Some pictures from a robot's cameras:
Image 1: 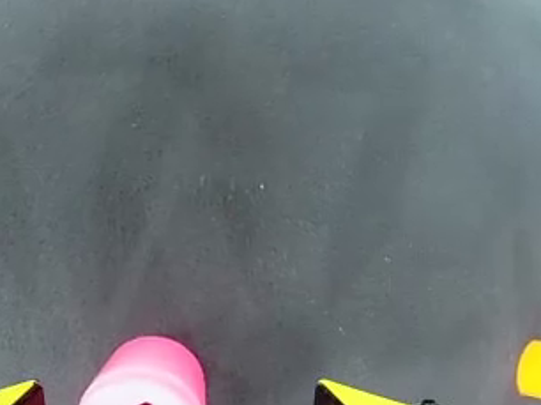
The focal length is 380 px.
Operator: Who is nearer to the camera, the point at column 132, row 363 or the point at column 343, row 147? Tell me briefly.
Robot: Should be the point at column 132, row 363.
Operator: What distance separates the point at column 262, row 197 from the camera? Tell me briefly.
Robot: About 5.8 inches from the camera.
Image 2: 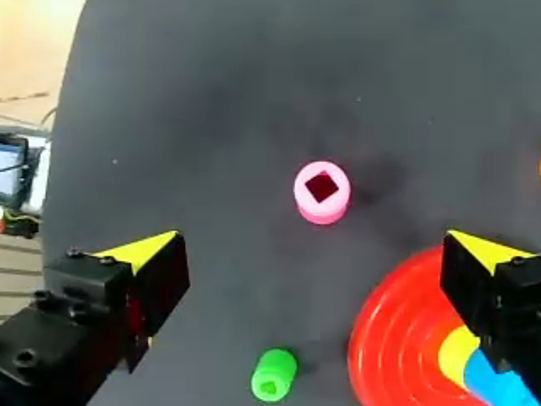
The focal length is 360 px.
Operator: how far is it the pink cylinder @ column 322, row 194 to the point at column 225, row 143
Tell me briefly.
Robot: Close to 4.1 inches.
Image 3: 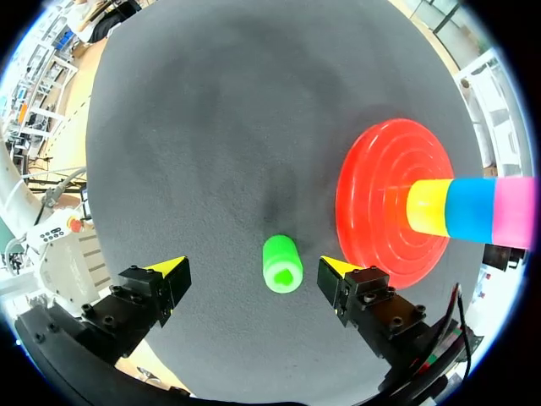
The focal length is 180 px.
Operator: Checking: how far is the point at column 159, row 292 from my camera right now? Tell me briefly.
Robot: Depth: 2.5 inches.
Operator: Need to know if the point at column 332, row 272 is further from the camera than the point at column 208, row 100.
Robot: No.
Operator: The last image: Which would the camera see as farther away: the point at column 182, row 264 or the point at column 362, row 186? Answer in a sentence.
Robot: That's the point at column 362, row 186.
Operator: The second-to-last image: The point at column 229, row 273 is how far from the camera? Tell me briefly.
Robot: About 11.0 inches from the camera.
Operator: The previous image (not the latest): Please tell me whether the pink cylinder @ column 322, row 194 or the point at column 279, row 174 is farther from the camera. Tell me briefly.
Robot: the point at column 279, row 174
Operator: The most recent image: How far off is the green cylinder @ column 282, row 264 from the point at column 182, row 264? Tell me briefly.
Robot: approx 2.3 inches
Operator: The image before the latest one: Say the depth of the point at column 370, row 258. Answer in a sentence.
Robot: I'd estimate 10.4 inches.
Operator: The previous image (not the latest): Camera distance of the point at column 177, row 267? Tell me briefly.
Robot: Roughly 4.5 inches.
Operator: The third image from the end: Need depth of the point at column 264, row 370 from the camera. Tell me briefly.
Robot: Estimated at 5.2 inches.
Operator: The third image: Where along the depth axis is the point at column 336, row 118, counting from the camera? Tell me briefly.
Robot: Depth: 5.4 inches.
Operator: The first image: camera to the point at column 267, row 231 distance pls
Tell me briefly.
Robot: Looks like 5.7 inches.
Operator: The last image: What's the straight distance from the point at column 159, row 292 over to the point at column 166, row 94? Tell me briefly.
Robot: Somewhere around 7.3 inches.
